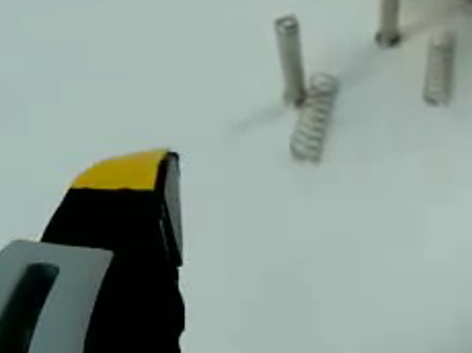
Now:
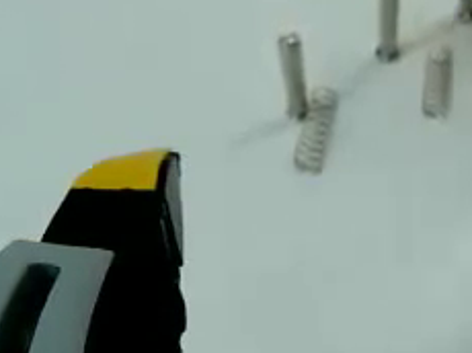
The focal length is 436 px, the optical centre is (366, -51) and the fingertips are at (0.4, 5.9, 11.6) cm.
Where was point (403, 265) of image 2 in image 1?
[403, 259]
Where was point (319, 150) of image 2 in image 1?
[318, 139]
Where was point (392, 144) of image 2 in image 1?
[392, 133]
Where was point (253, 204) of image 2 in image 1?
[250, 195]
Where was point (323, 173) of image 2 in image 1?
[321, 162]
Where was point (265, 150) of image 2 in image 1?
[263, 138]
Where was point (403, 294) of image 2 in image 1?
[403, 289]
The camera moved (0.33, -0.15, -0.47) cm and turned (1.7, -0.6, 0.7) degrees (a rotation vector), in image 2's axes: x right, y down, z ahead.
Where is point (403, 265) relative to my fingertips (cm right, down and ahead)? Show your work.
Same point in image 1: (403, 259)
Lens distortion: too large to triangulate
Estimated depth ≈ 15.9 cm
Right of the camera ≈ 1.7 cm
Down from the camera ≈ 14.3 cm
Offset = (right, down, depth) − fingertips = (1.7, 14.3, 15.9) − (0.4, 5.9, 11.6) = (1.3, 8.4, 4.3) cm
Between the fingers? no
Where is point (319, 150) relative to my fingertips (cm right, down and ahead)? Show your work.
Same point in image 1: (318, 139)
Lens distortion: too large to triangulate
Estimated depth ≈ 22.0 cm
Right of the camera ≈ -2.6 cm
Down from the camera ≈ 11.0 cm
Offset = (right, down, depth) − fingertips = (-2.6, 11.0, 22.0) − (0.4, 5.9, 11.6) = (-3.0, 5.1, 10.4) cm
Between the fingers? no
